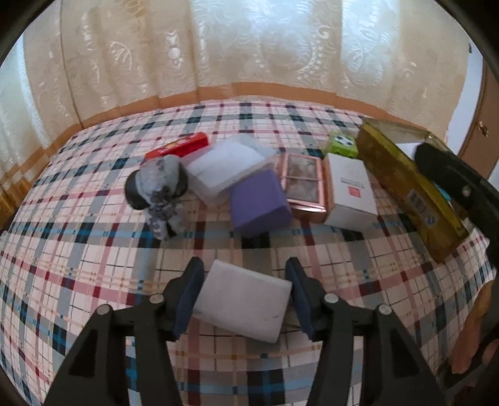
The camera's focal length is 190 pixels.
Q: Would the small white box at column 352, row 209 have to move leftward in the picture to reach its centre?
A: yes
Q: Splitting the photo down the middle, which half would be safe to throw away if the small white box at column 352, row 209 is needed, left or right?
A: left
